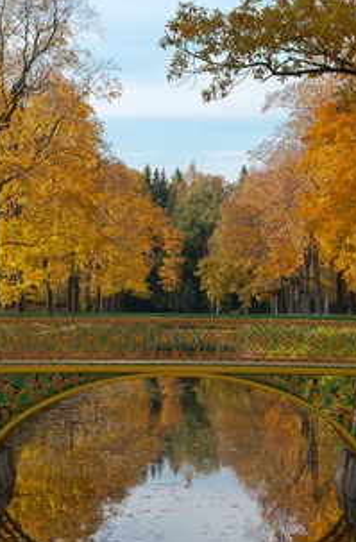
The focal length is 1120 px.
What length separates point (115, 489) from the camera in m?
21.1

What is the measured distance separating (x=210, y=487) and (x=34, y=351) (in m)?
4.67

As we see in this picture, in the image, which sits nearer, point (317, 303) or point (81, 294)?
point (317, 303)

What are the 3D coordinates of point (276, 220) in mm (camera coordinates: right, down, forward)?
(3807, -1928, 43417)

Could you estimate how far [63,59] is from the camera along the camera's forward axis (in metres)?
30.0

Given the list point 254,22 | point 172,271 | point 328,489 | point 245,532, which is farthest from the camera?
point 172,271

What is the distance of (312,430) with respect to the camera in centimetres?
3194

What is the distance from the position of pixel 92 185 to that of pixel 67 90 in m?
2.61

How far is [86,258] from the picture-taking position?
40260 mm

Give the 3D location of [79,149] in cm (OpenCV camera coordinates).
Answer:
(-265, -326, 3030)

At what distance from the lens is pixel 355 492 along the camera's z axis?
19315 millimetres

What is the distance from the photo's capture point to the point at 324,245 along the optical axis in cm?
2965

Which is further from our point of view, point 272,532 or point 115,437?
point 115,437

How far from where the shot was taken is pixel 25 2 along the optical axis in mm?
29215

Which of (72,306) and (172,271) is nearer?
(72,306)

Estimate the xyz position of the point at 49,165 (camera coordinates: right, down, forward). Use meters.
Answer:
(-3.38, -2.76, 29.50)

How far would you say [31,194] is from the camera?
29.9m

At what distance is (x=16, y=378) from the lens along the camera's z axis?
63.4ft

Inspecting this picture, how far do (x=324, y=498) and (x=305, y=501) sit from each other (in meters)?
0.56

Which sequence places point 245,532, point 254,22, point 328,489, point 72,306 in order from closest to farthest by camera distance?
point 254,22 → point 245,532 → point 328,489 → point 72,306

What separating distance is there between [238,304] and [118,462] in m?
45.6

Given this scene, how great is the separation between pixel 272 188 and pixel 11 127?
17.1 m

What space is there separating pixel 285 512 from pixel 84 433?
11.2 m
